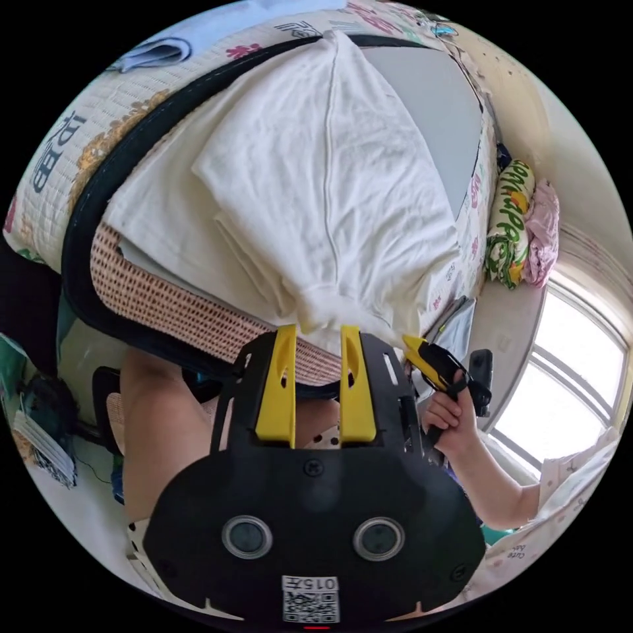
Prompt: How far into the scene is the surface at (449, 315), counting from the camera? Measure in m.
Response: 0.670

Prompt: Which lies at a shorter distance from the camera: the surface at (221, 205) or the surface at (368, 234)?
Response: surface at (221, 205)

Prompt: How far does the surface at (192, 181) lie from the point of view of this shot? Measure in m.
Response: 0.116

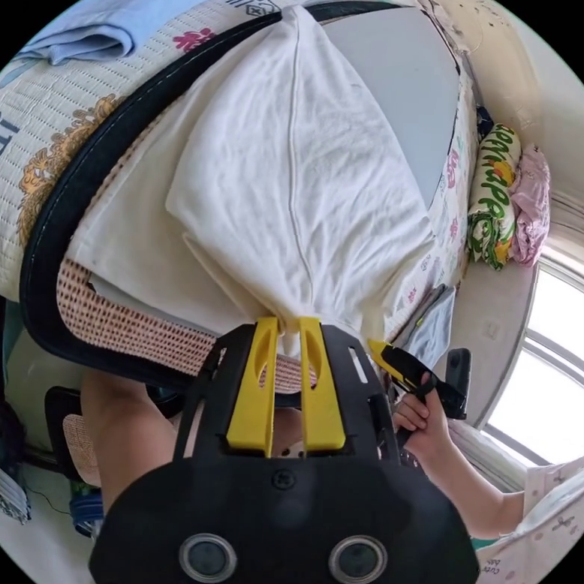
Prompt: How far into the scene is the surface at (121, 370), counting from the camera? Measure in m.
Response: 0.205

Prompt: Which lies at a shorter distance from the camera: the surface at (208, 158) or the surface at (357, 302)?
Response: surface at (208, 158)

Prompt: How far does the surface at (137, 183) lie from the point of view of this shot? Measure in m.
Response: 0.146

